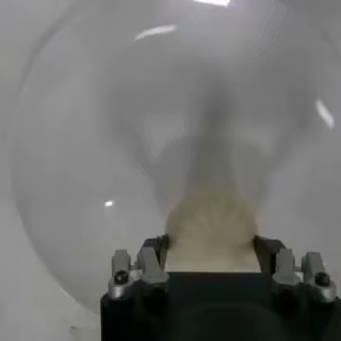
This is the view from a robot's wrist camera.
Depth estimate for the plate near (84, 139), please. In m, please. Approximately 0.271 metres.
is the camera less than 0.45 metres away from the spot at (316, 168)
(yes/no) Yes.
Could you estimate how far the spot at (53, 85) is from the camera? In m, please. Approximately 0.257 metres.
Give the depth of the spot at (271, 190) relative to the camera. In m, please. Approximately 0.289 metres.
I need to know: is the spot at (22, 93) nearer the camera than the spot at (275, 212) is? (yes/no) Yes.
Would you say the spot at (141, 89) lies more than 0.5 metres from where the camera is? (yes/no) No.
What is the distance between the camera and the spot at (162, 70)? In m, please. Approximately 0.270 metres.
